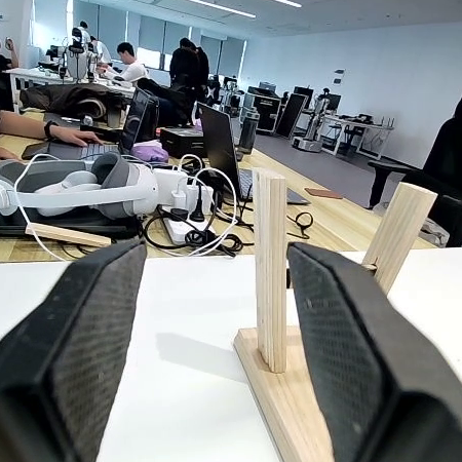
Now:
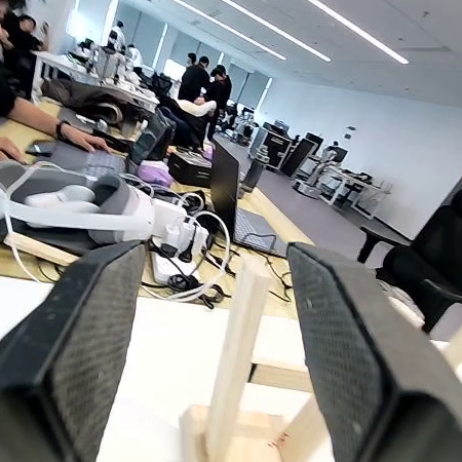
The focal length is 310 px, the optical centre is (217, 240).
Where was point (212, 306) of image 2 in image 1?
[233, 254]
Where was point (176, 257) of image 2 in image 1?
[187, 218]
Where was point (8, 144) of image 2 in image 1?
[4, 151]
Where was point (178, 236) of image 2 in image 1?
[185, 198]
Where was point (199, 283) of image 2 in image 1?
[216, 236]
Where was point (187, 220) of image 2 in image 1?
[190, 181]
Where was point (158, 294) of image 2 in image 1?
[178, 253]
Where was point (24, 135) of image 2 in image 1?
[16, 144]
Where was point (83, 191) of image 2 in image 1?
[84, 175]
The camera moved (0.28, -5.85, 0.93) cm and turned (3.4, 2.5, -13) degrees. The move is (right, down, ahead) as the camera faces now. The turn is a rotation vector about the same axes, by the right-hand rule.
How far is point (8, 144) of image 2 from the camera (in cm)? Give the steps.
Match in image 1: (4, 151)
Lens distortion: small
Corrected for the turn = (4, 151) rotated by (-3.4, -2.5, 13) degrees = (12, 121)
Parallax in y = 121 − 144 = -23 px
Pixels from centre = 121 − 240 = -119 px
Depth = (focal length × move down − pixels from centre × move ahead) / parallax = (310 × (-5.85) − (-119) × 0.93) / (-23) = (-1813.5 − (-110.67)) / (-23) = -1702.83 / (-23) = 74.0 cm
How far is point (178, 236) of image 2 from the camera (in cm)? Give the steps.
Match in image 1: (185, 198)
Lens distortion: small
Corrected for the turn = (185, 198) rotated by (-3.4, -2.5, 13) degrees = (180, 209)
Parallax in y = 209 − 236 = -27 px
Pixels from centre = 209 − 240 = -31 px
Depth = (focal length × move down − pixels from centre × move ahead) / parallax = (310 × (-5.85) − (-31) × 0.93) / (-27) = (-1813.5 − (-28.83)) / (-27) = -1784.67 / (-27) = 66.1 cm
